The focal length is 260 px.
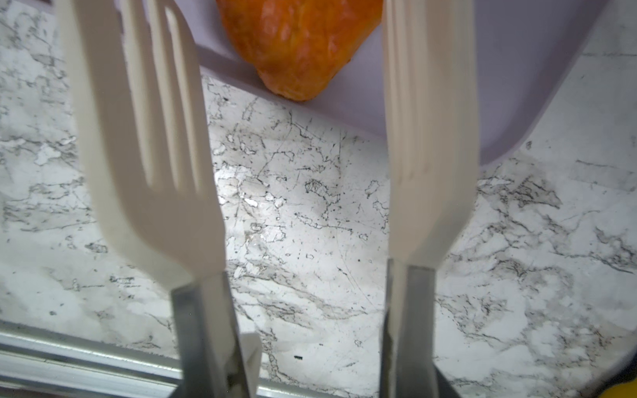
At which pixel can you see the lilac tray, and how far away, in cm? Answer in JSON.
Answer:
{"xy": [521, 66], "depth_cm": 13.3}

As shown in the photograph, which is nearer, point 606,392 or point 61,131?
point 61,131

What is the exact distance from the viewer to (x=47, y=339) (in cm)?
17.2

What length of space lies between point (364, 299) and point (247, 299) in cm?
8.2

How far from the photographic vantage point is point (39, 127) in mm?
122

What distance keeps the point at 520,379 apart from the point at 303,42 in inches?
13.17

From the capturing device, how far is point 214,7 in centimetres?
10.9

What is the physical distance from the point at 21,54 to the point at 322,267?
0.579 ft

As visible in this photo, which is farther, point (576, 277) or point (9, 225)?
point (576, 277)

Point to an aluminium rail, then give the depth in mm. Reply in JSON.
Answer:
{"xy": [35, 351], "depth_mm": 175}

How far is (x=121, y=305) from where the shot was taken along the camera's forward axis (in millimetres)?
168

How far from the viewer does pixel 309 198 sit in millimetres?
153

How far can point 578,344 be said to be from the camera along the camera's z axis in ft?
0.800

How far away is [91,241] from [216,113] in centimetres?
10.1

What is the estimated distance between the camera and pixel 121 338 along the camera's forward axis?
0.178 meters

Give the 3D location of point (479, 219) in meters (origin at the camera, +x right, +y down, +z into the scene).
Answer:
(0.107, 0.013, 0.173)

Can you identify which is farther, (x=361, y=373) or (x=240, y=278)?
(x=361, y=373)

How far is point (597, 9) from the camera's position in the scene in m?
0.120

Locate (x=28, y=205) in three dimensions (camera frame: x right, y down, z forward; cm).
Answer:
(-15.1, 0.3, 13.6)

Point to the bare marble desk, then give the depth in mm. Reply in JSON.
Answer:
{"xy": [309, 227], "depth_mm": 160}

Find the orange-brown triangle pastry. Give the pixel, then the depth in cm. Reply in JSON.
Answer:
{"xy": [297, 25], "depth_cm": 8.8}
